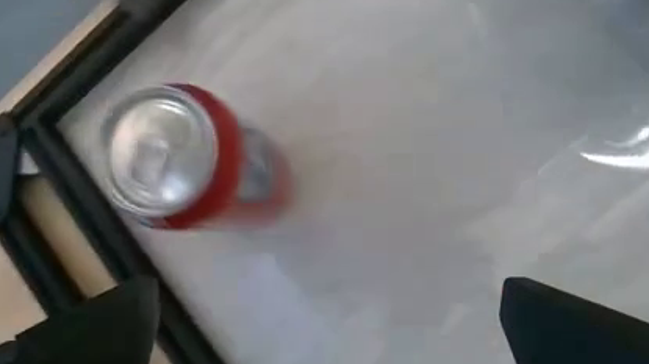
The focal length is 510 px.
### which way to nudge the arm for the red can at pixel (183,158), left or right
left

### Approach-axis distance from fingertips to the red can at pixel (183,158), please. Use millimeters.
118

